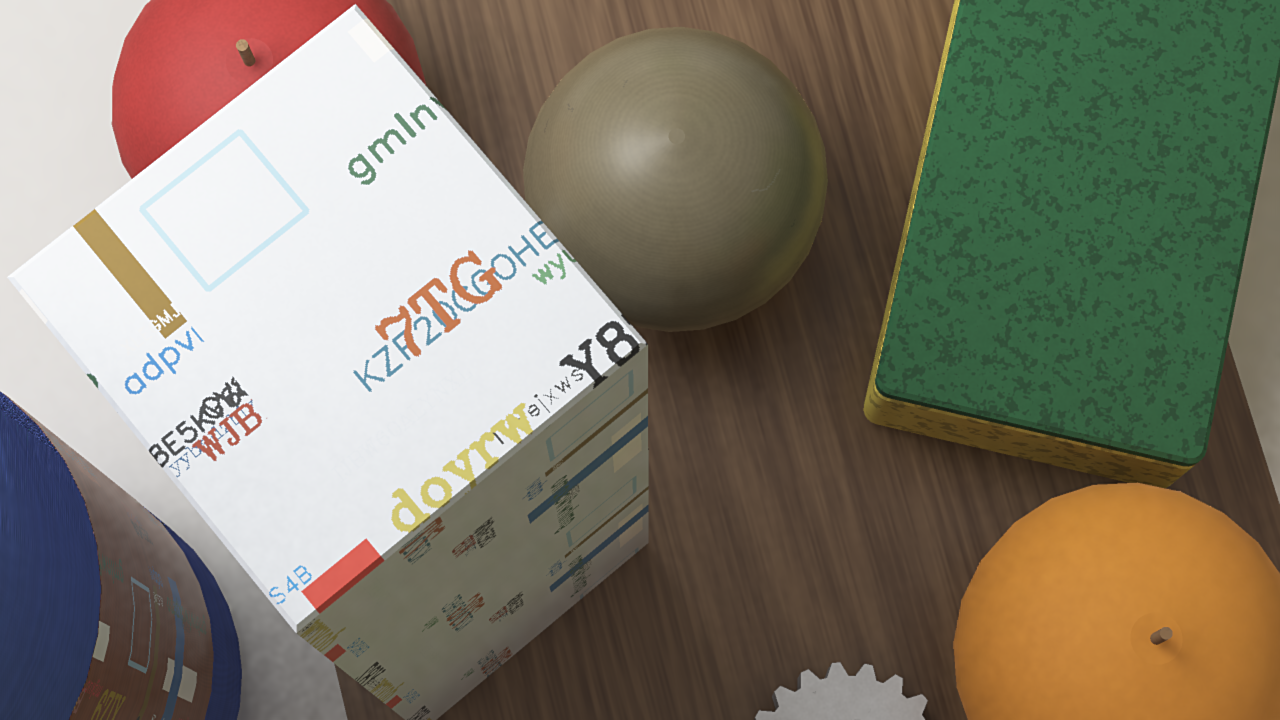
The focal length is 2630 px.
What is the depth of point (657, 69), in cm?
55.2
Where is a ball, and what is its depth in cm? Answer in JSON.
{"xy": [679, 176], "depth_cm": 54.4}
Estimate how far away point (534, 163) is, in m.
0.56
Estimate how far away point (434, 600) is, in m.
0.44
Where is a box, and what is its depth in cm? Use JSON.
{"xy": [365, 369], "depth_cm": 38.6}
